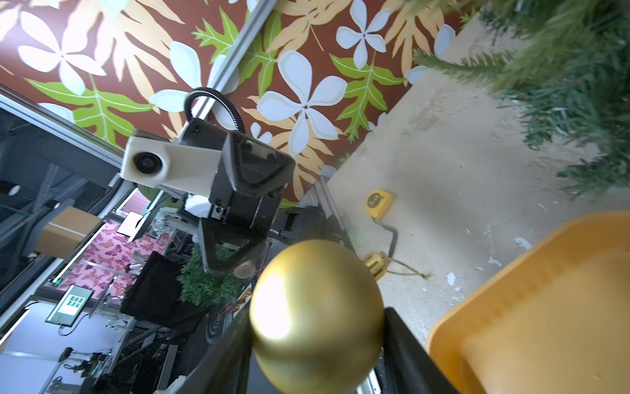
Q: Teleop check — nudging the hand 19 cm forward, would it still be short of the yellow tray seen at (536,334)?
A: no
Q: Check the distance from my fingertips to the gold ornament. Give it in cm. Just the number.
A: 2.1
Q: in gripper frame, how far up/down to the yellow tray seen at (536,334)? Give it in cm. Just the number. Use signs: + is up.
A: -14.3
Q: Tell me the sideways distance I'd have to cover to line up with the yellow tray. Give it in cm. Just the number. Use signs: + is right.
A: 24.0
